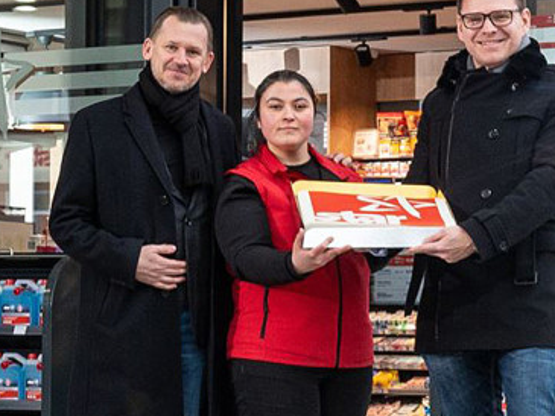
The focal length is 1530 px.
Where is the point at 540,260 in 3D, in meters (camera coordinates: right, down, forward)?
(0.56, 0.11, 3.22)

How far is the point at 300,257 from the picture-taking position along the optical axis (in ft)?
9.74

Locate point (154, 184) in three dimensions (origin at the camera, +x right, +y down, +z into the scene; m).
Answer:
(-0.28, -0.05, 3.43)

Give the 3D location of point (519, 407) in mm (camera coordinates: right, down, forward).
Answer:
(503, 416, 3167)

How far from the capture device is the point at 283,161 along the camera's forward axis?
3289 mm

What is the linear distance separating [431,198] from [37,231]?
433 cm

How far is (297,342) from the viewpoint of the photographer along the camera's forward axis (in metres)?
3.15

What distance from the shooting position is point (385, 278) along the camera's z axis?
8.60 meters

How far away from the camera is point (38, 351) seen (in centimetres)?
711

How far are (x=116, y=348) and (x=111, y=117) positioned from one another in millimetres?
519

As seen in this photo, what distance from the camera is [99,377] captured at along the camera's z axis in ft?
11.3

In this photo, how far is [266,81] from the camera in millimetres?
3223

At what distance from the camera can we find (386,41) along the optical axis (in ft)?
38.2

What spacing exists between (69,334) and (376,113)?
5.02 meters

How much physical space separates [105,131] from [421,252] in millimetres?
808

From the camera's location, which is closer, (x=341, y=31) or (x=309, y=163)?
(x=309, y=163)

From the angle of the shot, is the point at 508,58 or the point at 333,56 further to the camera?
the point at 333,56

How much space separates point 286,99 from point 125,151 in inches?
16.5

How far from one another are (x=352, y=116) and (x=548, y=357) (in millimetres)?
7849

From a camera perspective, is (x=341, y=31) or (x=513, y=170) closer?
(x=513, y=170)

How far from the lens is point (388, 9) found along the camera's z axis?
10910mm
